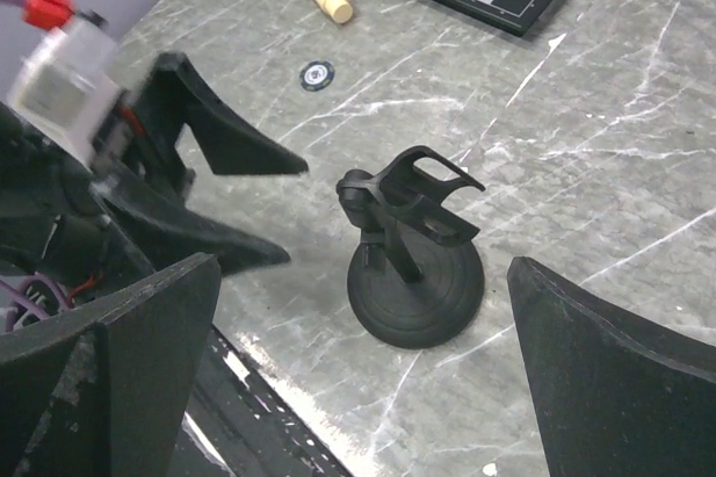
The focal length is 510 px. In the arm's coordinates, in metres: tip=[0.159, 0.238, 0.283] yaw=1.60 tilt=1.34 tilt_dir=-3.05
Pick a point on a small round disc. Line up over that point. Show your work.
Small round disc: pixel (316, 73)
Going straight down, the gripper lands at: (475, 380)
Error right in the image ~ -0.146 m
Error up in the image ~ 0.326 m
Image right, in the arm's axes = (cos(yaw), sin(yaw)) = (cos(1.60), sin(1.60)) = (-0.029, 1.000)
Image up, in the arm's axes = (-sin(yaw), cos(yaw)) = (-1.000, -0.029)
Move = error right * image right + error up * image up = -0.146 * (-0.029, 1.000) + 0.326 * (-1.000, -0.029) = (-0.322, -0.155) m
New position = tip + move = (0.159, 0.238) + (-0.322, -0.155) = (-0.163, 0.083) m
Distance to move = sqrt((-0.322)**2 + (-0.155)**2) = 0.357 m
Already lined up (within 0.02 m)? 0.357 >= 0.02, so no
